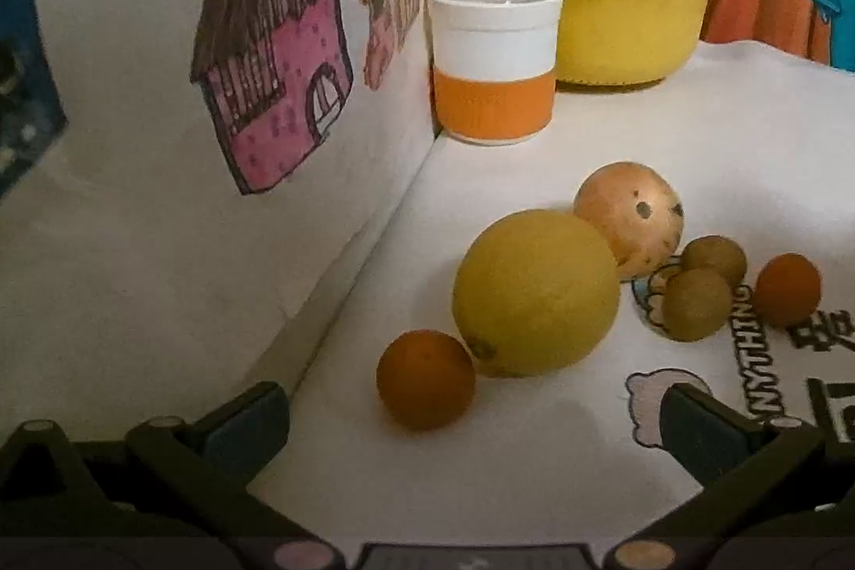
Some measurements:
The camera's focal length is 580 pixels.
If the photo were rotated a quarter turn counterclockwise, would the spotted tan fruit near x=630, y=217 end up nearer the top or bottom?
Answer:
Top
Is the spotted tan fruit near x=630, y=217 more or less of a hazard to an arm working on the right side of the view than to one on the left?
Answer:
More
